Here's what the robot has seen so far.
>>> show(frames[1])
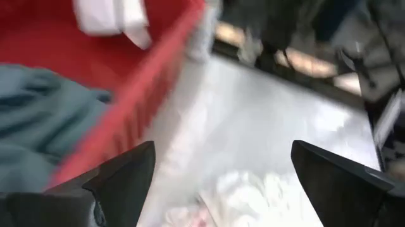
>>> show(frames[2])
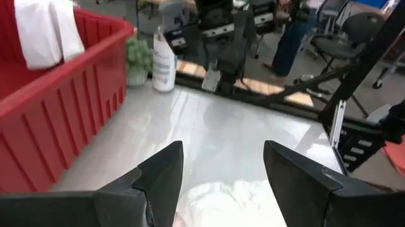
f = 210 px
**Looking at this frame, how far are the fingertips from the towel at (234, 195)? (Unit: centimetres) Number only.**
31.7

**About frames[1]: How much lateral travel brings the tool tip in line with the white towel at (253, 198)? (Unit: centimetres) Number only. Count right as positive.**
7.4

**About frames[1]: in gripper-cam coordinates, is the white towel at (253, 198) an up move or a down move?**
down

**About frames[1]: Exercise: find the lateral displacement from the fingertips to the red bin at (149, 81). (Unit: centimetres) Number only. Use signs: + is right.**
-8.2

